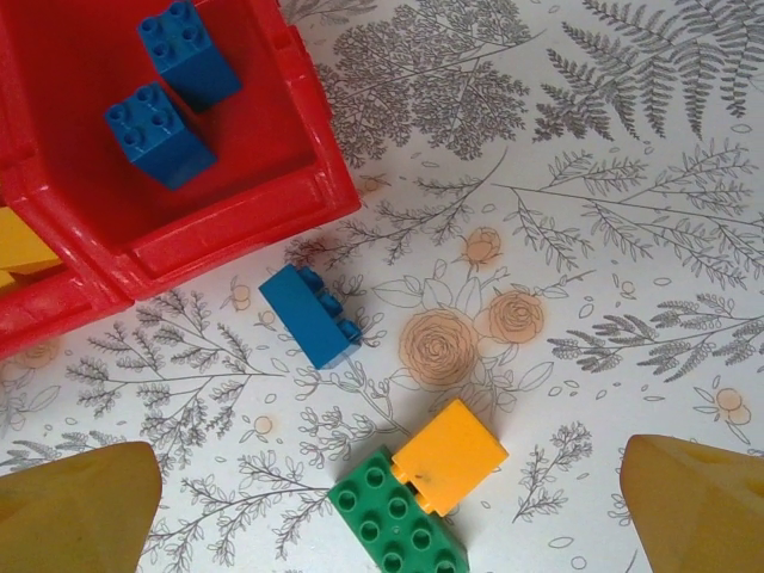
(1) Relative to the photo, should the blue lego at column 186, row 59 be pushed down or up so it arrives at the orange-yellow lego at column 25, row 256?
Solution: Down.
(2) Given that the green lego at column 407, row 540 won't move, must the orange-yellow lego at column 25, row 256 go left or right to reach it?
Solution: Right.
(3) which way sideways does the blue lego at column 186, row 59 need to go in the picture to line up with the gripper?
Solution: Right.
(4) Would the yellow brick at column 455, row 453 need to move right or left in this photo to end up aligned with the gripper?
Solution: Left.
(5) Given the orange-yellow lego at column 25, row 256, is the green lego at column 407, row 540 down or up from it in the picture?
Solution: Down.
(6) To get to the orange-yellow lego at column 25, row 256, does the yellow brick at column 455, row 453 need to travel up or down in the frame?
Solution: Up.
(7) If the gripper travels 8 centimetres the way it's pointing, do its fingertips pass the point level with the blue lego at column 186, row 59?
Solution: No.
